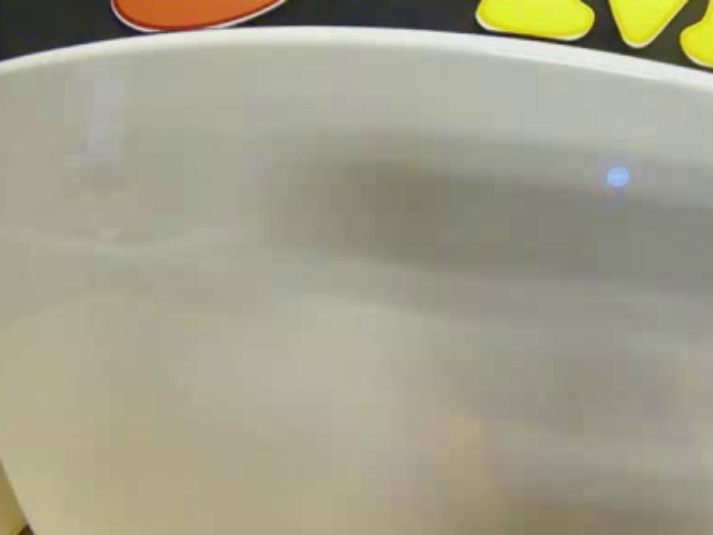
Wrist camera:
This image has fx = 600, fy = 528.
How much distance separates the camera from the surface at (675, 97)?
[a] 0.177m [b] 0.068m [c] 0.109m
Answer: c
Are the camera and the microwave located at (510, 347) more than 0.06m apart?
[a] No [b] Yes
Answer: b
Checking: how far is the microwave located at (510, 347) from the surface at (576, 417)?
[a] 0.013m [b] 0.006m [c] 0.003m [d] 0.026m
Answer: d
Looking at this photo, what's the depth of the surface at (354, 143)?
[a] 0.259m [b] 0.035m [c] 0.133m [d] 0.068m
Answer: c
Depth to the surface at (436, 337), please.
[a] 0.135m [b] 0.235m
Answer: a
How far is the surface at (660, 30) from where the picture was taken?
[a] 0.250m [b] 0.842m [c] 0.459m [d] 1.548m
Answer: c
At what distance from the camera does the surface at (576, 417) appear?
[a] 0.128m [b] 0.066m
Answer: a
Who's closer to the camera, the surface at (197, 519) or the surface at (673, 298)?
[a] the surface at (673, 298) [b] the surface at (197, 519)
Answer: a
